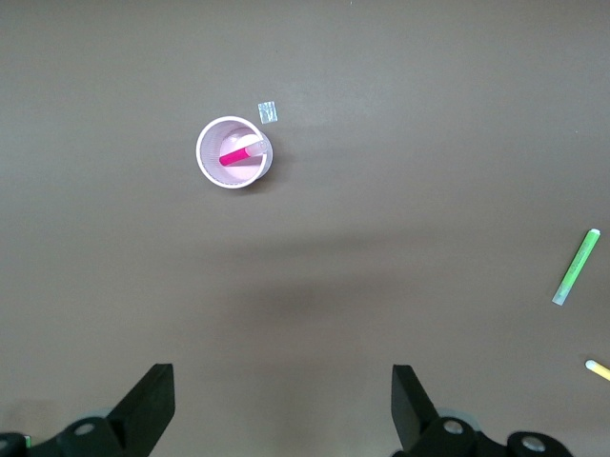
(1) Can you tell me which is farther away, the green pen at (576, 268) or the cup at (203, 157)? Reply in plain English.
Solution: The green pen lies farther out.
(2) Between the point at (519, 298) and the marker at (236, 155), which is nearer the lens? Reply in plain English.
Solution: It looks like the marker at (236, 155) is nearer.
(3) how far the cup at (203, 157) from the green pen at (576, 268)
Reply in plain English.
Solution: 0.592 m
